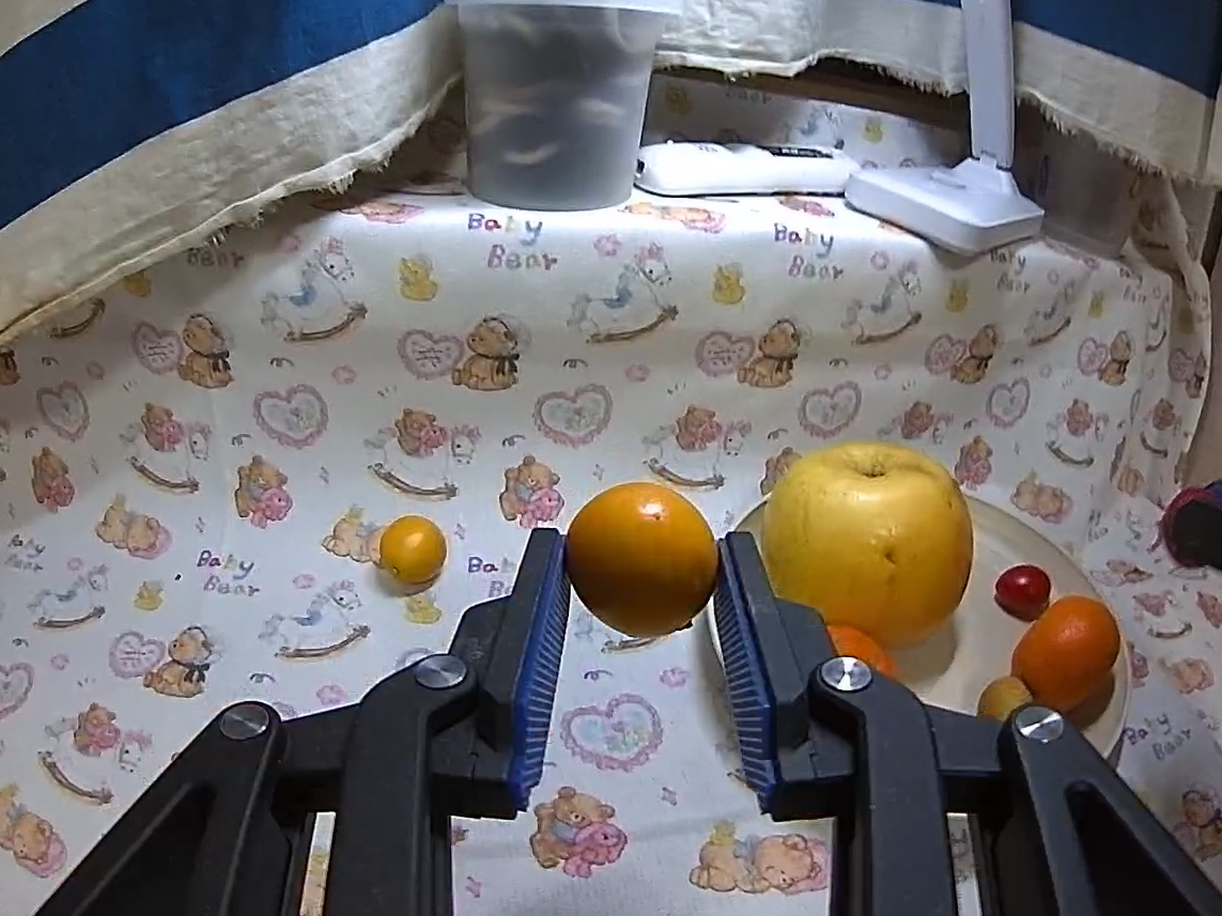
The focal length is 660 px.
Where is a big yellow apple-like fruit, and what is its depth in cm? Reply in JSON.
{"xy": [865, 526], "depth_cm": 21.6}
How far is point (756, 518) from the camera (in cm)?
29.0
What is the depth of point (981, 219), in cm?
28.6
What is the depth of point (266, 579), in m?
0.251
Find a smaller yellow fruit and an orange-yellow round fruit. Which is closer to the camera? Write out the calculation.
Smaller yellow fruit: at (414, 545), depth ≈ 25.8 cm
Orange-yellow round fruit: at (639, 550), depth ≈ 10.8 cm
Comparison: 10.8 < 25.8
Closer to the camera: orange-yellow round fruit
